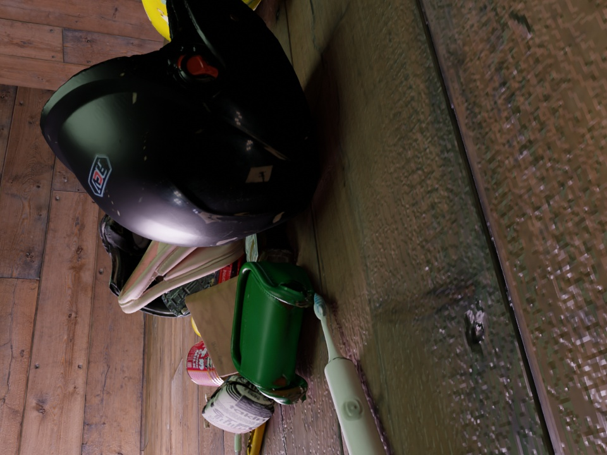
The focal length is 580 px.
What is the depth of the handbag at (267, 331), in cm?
60.6
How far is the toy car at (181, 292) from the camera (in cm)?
96.0
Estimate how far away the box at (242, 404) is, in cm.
67.9
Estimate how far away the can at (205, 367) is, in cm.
83.0
